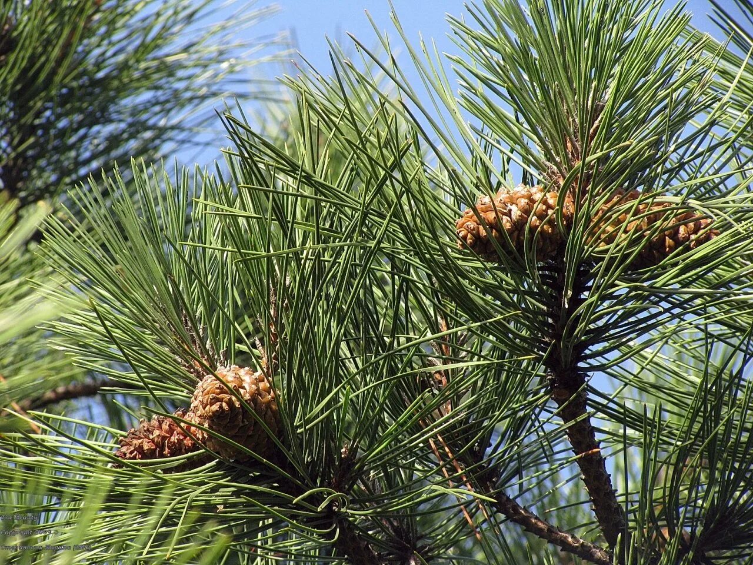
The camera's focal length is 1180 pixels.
(1) is the pine cone located at (647, 225) thinner than 80 millimetres across
Return a boolean.
Solution: True
(2) Along the viewing direction, how far away is the pine cone cluster located at (605, 225)?
Solution: Approximately 714 millimetres.
(3) Where along the depth axis is the pine cone located at (647, 225), counting from the camera?
Solution: The depth is 717 millimetres.
(4) What would the pine cone cluster located at (605, 225) measure tip to tip?
Solution: I make the pine cone cluster located at (605, 225) about 158 millimetres.
